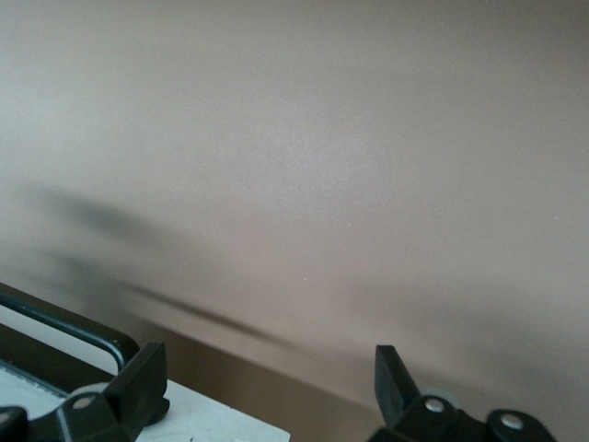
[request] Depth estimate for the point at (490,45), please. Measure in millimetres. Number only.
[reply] 269
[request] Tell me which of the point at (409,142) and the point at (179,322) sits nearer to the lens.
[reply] point at (409,142)
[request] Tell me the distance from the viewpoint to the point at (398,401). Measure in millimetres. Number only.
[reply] 115
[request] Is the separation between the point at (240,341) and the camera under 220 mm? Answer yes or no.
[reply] no
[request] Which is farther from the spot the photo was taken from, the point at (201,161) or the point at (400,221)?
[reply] point at (201,161)
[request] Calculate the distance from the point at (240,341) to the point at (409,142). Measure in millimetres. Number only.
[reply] 229
